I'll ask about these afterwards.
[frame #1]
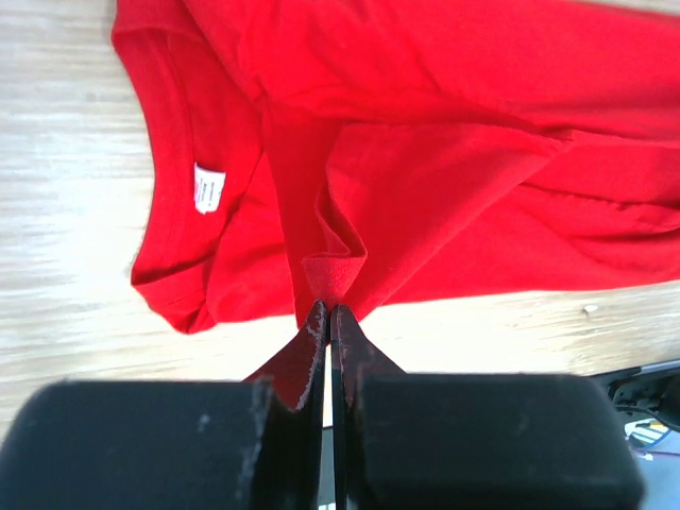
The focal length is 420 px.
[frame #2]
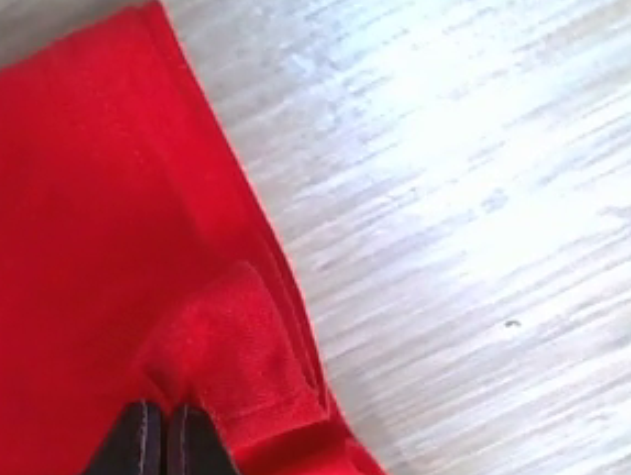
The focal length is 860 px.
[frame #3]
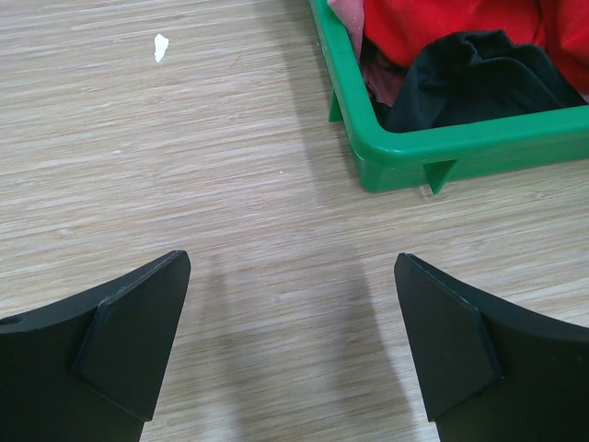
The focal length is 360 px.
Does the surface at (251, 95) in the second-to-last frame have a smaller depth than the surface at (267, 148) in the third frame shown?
Yes.
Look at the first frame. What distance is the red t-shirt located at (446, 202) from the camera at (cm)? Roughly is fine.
30 centimeters.
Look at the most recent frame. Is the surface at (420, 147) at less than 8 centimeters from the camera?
No.
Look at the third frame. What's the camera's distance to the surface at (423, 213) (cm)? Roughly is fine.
21 centimeters.
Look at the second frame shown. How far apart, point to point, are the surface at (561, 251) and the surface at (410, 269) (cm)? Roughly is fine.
4 centimeters.
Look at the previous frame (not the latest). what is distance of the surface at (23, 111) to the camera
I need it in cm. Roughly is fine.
18 centimeters.
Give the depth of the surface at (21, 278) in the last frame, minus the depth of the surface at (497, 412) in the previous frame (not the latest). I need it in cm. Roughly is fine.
-4 centimeters.
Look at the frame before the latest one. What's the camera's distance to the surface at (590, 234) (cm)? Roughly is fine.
22 centimeters.
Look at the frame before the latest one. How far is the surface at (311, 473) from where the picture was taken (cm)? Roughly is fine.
22 centimeters.
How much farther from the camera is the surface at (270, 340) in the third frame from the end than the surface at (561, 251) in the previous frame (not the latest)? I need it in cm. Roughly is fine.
12 centimeters.
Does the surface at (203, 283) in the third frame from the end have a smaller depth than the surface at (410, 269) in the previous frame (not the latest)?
No.
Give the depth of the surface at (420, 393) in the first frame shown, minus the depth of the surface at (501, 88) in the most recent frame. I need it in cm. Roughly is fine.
-15 centimeters.
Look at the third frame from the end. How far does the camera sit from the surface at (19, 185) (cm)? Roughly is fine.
25 centimeters.
